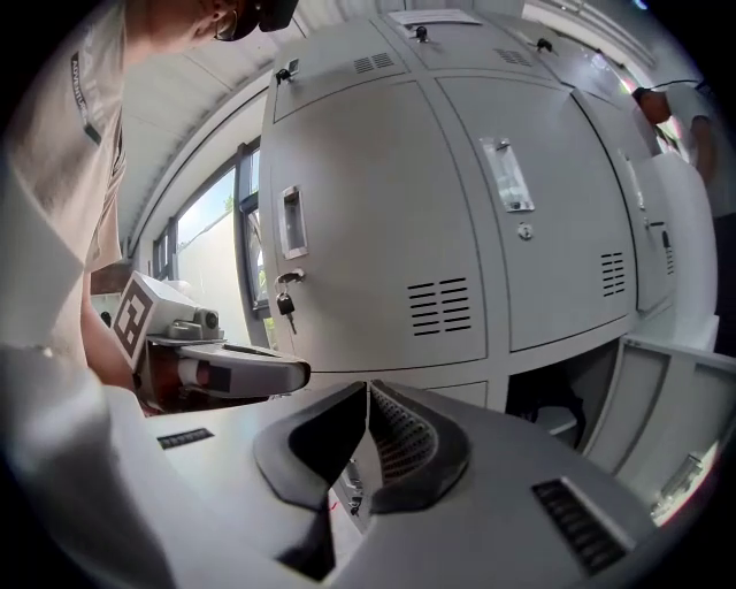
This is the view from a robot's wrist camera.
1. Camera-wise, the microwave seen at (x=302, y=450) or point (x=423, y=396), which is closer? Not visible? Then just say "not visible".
not visible
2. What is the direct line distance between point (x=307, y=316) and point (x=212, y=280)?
Around 182.4 cm.
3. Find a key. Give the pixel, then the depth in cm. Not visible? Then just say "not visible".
(x=285, y=305), 20.5 cm
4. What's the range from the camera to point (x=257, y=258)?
Around 116.7 cm.
